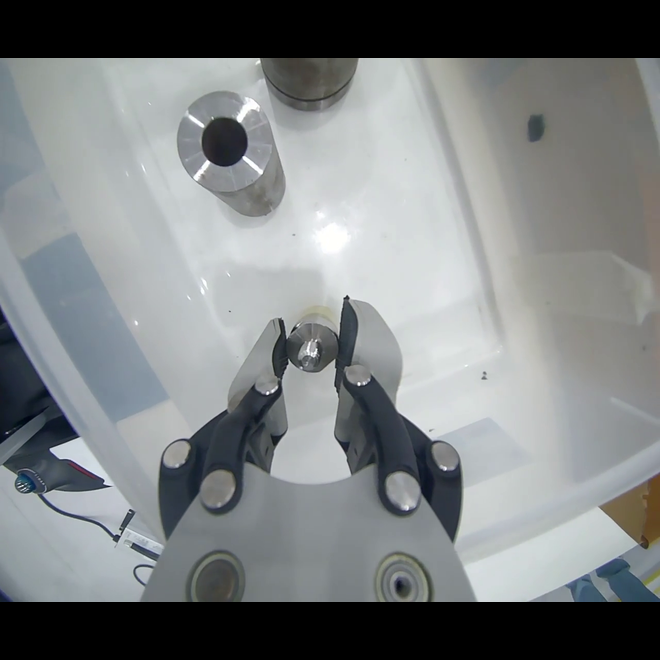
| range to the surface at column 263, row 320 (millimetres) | 161 |
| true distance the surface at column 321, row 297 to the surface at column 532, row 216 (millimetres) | 118 |
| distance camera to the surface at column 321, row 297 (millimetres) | 158 |
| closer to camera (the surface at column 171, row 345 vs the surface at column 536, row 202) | surface at column 536, row 202 |
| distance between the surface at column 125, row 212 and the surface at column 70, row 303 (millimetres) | 74 |
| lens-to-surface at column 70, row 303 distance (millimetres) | 157 |
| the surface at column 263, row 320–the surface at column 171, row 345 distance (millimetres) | 65 |
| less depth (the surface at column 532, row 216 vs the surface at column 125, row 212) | surface at column 532, row 216 |
